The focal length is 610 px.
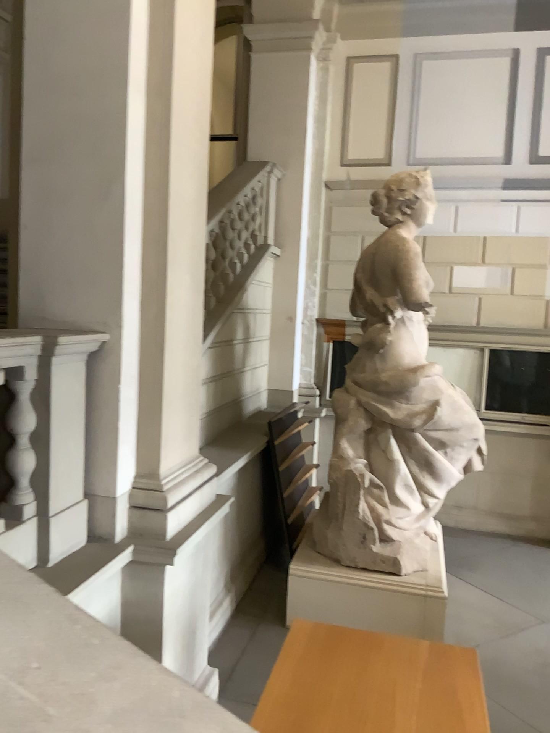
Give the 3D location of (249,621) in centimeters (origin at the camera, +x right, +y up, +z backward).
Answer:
(-19, -206, -479)

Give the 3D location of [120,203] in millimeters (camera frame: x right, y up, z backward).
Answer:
(-722, 730, -2871)

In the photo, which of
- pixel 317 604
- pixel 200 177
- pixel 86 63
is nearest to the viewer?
pixel 86 63

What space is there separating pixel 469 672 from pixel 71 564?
5.68 ft

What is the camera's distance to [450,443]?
4.81 m

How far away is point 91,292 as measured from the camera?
9.64ft

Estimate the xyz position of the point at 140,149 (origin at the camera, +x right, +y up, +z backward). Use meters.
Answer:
(-0.64, 1.01, -2.94)

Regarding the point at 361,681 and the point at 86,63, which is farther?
the point at 86,63

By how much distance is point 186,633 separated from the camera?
357cm

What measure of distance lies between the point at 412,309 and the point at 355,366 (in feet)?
2.11

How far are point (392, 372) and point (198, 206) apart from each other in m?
2.32

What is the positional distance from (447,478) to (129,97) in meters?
3.63

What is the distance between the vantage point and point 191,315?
3.16 metres

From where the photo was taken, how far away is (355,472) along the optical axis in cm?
479

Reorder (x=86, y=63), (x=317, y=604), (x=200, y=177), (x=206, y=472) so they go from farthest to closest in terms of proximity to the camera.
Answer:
(x=317, y=604)
(x=206, y=472)
(x=200, y=177)
(x=86, y=63)

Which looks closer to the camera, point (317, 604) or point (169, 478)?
point (169, 478)

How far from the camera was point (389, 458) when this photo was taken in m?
4.84

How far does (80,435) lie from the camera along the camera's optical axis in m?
2.86

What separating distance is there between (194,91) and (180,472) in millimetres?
2030

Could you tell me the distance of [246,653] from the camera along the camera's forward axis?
14.2ft

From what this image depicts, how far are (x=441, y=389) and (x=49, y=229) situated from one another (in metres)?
3.18

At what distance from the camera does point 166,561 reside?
10.1ft
